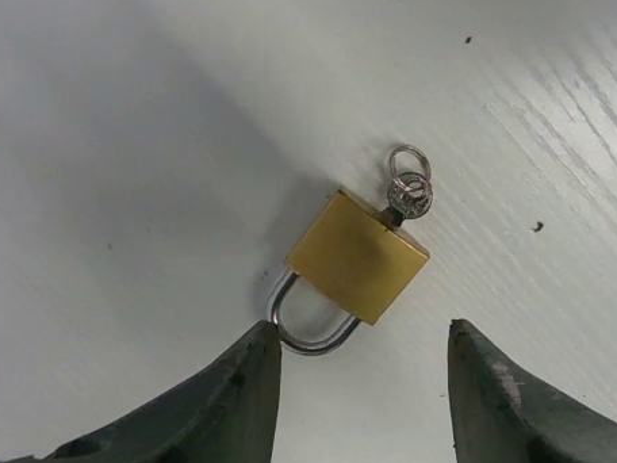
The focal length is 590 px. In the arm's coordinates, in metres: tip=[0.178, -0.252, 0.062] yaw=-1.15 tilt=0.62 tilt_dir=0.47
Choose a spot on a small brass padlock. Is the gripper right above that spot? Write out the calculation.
Small brass padlock: at (359, 260)
Where the gripper would land: (368, 282)
Offset right in the image ~ -0.003 m
Offset up in the image ~ 0.007 m
Image right, in the arm's axes = (cos(yaw), sin(yaw)) = (cos(-1.15), sin(-1.15)) = (0.408, -0.913)
Image up, in the arm's axes = (-sin(yaw), cos(yaw)) = (0.913, 0.408)
Move = offset right * image right + offset up * image up = -0.003 * (0.408, -0.913) + 0.007 * (0.913, 0.408) = (0.005, 0.006) m
Target = tip + move = (0.178, -0.252) + (0.005, 0.006) = (0.183, -0.246) m
Distance to move = sqrt(0.005**2 + 0.006**2) = 0.008 m
Lined up (within 0.02 m)? 0.008 < 0.02, so yes
